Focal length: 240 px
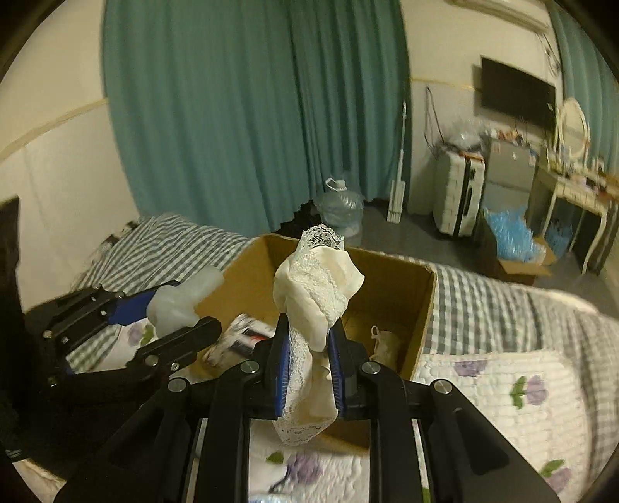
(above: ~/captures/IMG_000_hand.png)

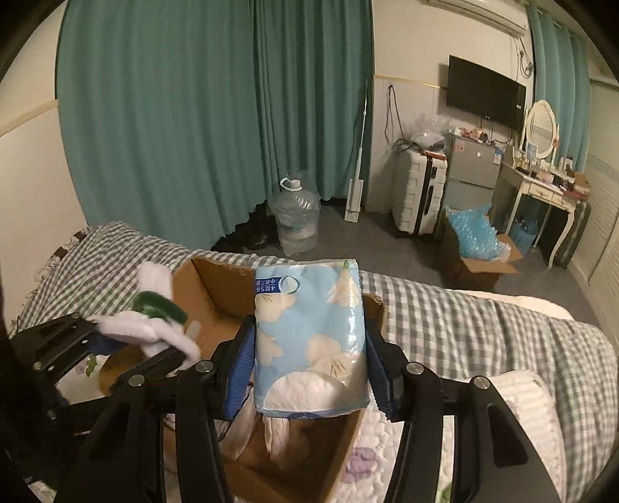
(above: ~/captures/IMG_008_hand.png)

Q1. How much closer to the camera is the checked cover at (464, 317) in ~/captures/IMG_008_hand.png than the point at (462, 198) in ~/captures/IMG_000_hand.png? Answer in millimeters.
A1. 1001 millimeters

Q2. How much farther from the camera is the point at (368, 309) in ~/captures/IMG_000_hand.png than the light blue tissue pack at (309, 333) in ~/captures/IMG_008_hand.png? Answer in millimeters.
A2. 186 millimeters

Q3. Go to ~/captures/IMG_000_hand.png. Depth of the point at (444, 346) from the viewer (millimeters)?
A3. 252 millimeters

